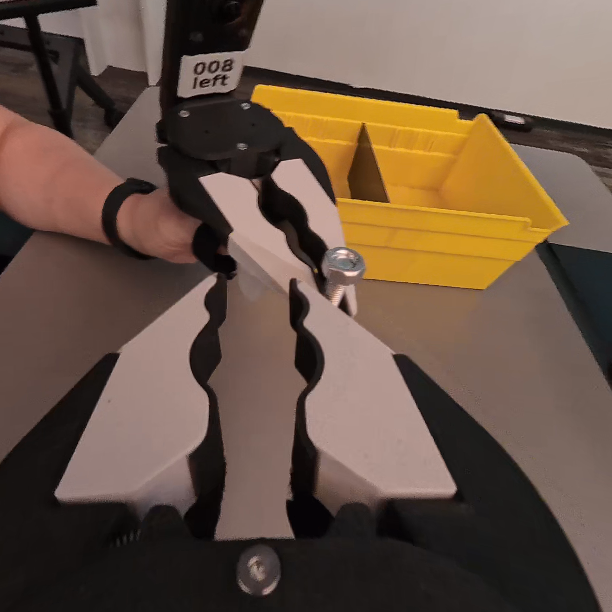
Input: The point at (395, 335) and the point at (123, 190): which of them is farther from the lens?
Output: point at (395, 335)
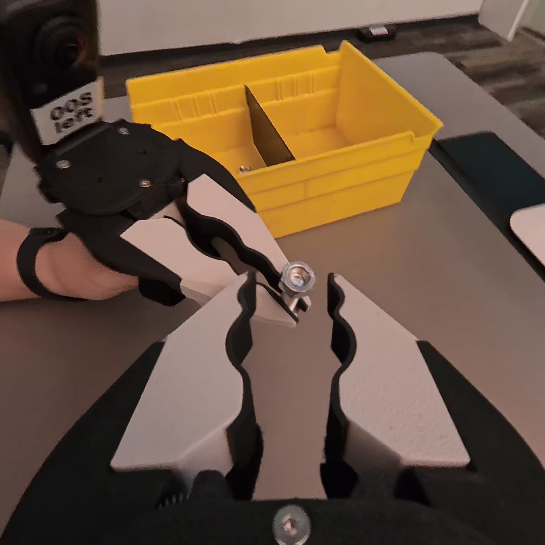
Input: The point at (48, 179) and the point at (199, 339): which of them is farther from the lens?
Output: point at (48, 179)
